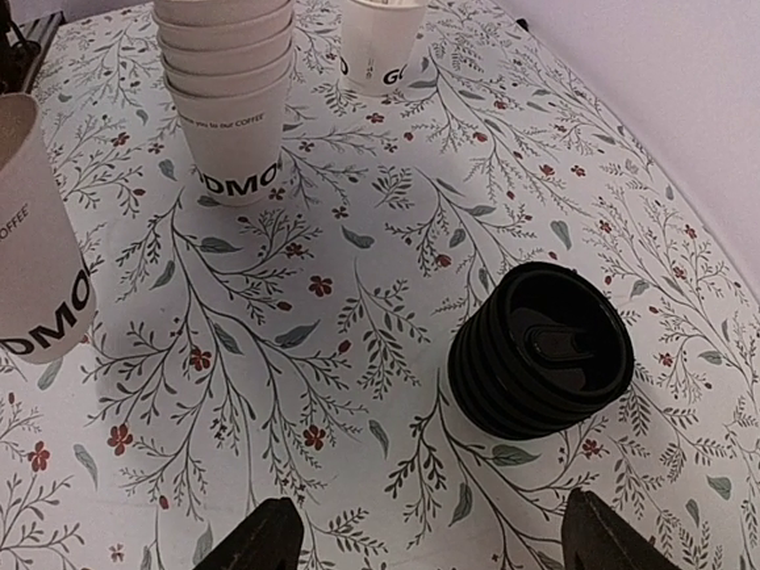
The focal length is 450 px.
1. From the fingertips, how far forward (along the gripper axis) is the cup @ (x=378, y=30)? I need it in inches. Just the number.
14.2
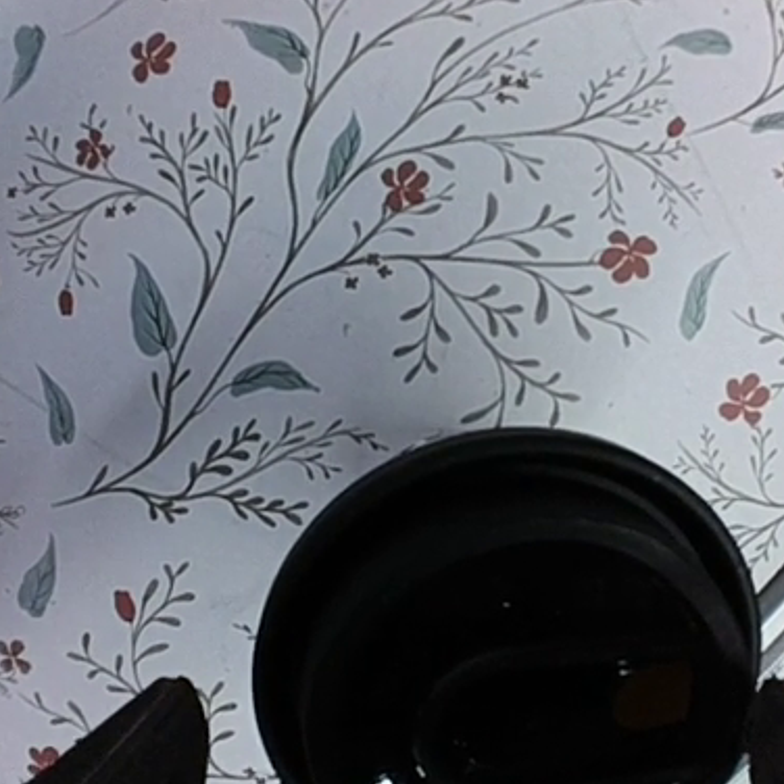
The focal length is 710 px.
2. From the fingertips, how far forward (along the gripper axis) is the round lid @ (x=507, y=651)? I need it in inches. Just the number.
0.3
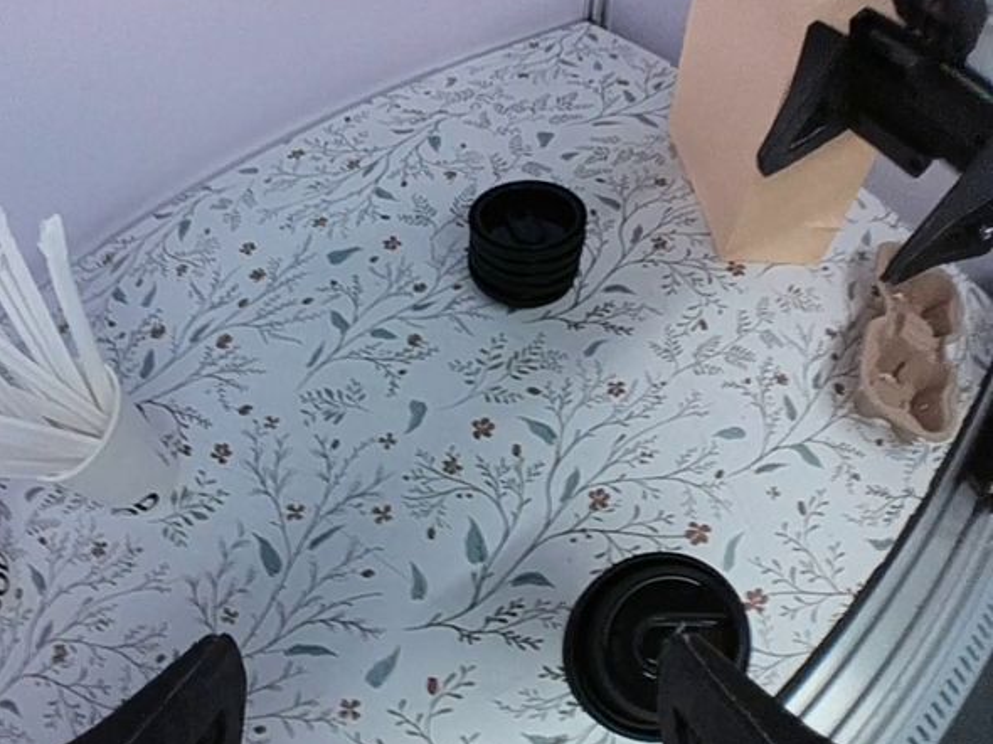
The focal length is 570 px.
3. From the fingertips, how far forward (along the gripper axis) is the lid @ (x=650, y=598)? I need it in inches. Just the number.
4.1
